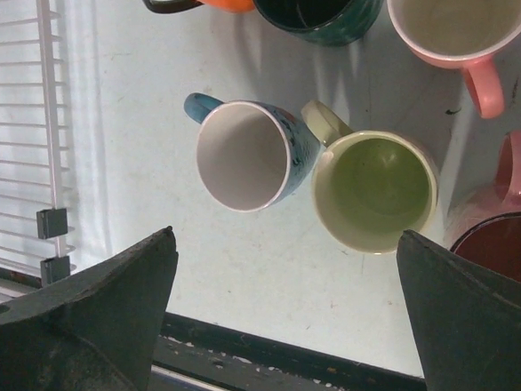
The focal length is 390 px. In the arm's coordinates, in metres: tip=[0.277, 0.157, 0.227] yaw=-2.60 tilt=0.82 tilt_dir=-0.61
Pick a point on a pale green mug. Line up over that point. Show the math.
Pale green mug: at (374, 173)
Where the gripper would land: (383, 174)
Offset right in the image ≈ -0.008 m
Offset up in the image ≈ 0.002 m
Image right, in the arm's axes = (cos(yaw), sin(yaw)) = (cos(-2.60), sin(-2.60)) = (-0.857, -0.516)
Image up, in the arm's axes = (-sin(yaw), cos(yaw)) = (0.516, -0.857)
Move = offset right × image right + offset up × image up = -0.008 × (-0.857, -0.516) + 0.002 × (0.516, -0.857) = (0.008, 0.002) m
New position = tip + move = (0.277, 0.157) + (0.008, 0.002) = (0.285, 0.159) m
Distance to move = √(0.008² + 0.002²) = 0.008 m
Lined up before moving (within 0.02 m)? 0.008 < 0.02, so yes
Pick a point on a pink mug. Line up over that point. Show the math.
Pink mug: at (458, 16)
Where the gripper would land: (383, 174)
Offset right in the image ≈ 0.054 m
Offset up in the image ≈ 0.129 m
Image right, in the arm's axes = (cos(yaw), sin(yaw)) = (cos(-2.60), sin(-2.60)) = (-0.857, -0.516)
Image up, in the arm's axes = (-sin(yaw), cos(yaw)) = (0.516, -0.857)
Move = offset right × image right + offset up × image up = 0.054 × (-0.857, -0.516) + 0.129 × (0.516, -0.857) = (0.020, -0.138) m
New position = tip + move = (0.277, 0.157) + (0.020, -0.138) = (0.297, 0.019) m
Distance to move = √(0.020² + (-0.138)²) = 0.139 m
Lined up before moving (within 0.02 m)? 0.139 ≥ 0.02, so no
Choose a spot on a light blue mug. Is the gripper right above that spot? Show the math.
Light blue mug: at (257, 149)
Where the gripper would land: (383, 174)
Offset right in the image ≈ -0.112 m
Offset up in the image ≈ 0.022 m
Image right, in the arm's axes = (cos(yaw), sin(yaw)) = (cos(-2.60), sin(-2.60)) = (-0.857, -0.516)
Image up, in the arm's axes = (-sin(yaw), cos(yaw)) = (0.516, -0.857)
Move = offset right × image right + offset up × image up = -0.112 × (-0.857, -0.516) + 0.022 × (0.516, -0.857) = (0.107, 0.039) m
New position = tip + move = (0.277, 0.157) + (0.107, 0.039) = (0.384, 0.196) m
Distance to move = √(0.107² + 0.039²) = 0.114 m
Lined up (within 0.02 m)? 0.114 ≥ 0.02, so no
